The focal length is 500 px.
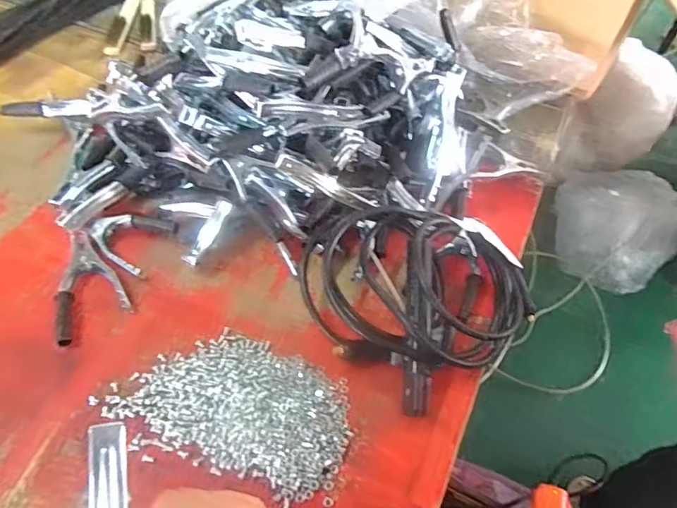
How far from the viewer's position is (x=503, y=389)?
4.665 ft

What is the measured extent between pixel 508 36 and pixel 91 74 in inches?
27.14

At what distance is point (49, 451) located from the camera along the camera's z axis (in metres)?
0.48

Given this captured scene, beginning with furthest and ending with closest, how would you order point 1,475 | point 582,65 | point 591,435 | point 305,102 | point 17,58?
point 591,435
point 17,58
point 582,65
point 305,102
point 1,475

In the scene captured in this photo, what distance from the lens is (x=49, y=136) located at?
74.2 cm

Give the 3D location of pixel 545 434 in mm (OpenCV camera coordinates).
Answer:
(555, 483, 1328)

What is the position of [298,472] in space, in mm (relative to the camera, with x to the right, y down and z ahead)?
(-38, 210, 476)

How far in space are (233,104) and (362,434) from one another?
419mm

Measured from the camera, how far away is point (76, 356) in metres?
0.55

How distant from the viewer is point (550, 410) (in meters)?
1.34

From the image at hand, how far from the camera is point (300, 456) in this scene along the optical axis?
1.580 feet

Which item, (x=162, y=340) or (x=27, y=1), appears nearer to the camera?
(x=162, y=340)

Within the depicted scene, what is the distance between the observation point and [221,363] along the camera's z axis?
1.759 ft

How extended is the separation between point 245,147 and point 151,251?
0.18m

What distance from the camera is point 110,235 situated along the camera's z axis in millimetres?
634

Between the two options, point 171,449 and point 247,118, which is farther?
point 247,118

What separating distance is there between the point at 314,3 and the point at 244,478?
630mm

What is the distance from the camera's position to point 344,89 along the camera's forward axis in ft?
2.04

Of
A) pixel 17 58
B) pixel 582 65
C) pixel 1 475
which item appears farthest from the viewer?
pixel 17 58

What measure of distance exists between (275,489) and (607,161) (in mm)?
1725

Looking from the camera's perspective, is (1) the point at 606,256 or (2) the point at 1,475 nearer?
(2) the point at 1,475

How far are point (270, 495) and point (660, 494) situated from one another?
1.14m

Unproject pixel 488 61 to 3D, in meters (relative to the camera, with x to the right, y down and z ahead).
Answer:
(0.234, -0.301, 0.774)
